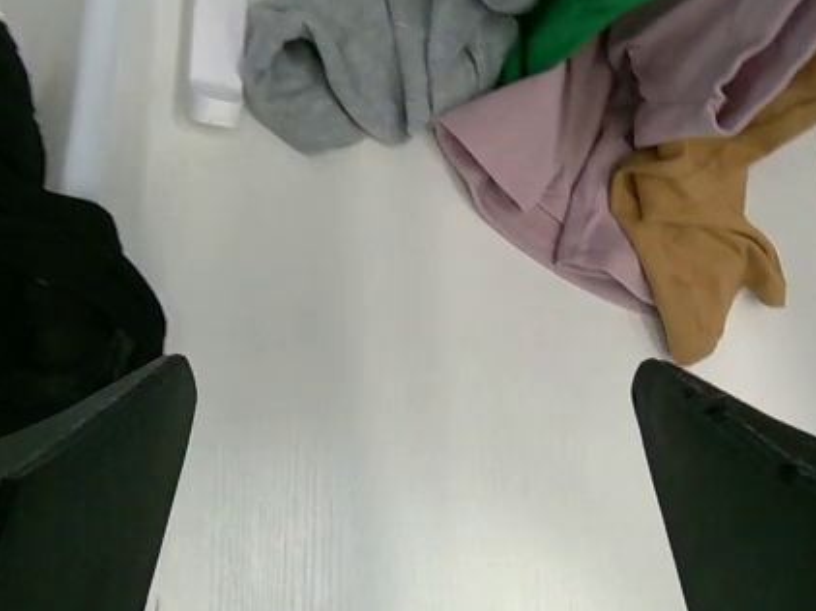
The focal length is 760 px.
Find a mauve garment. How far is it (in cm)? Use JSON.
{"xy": [534, 147], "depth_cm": 46.2}
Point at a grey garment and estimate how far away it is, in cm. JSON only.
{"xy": [389, 26], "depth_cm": 44.4}
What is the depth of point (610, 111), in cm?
50.4
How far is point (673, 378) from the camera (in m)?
0.13
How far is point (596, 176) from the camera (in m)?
0.50
